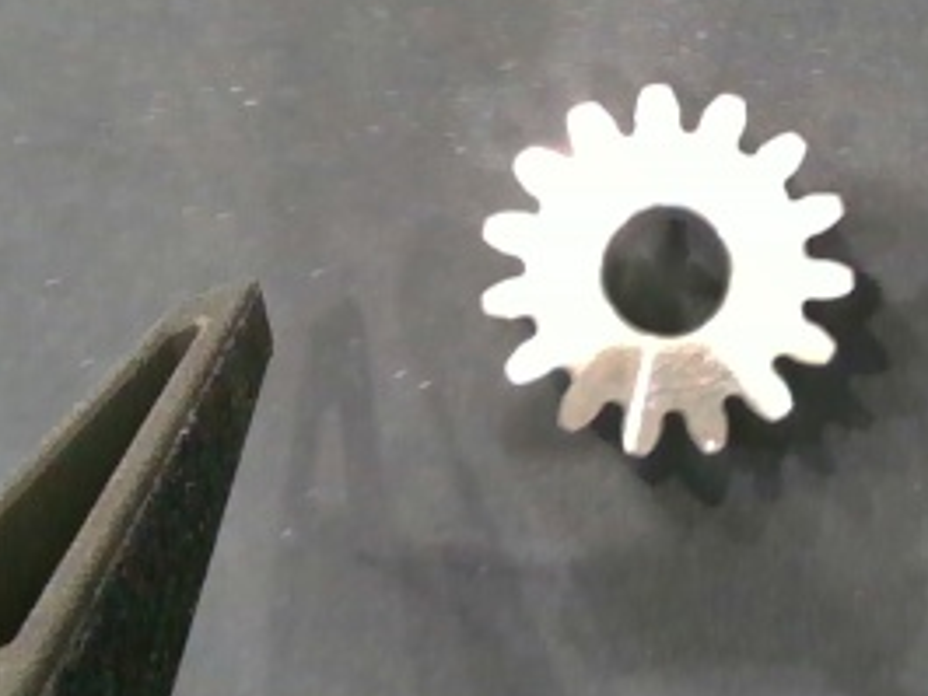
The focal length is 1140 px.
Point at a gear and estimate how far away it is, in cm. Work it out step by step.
Position in the image: (653, 169)
Edges: (668, 89), (668, 414)
Size in the image = 414 - 89 = 325 px
Real size ≈ 3.8 cm
Depth = focal length · real size / size in the image = 1140 · 3.8 / 325 = 13.3 cm
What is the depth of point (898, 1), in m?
0.151
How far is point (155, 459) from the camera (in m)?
0.095
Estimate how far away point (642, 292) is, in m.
0.154
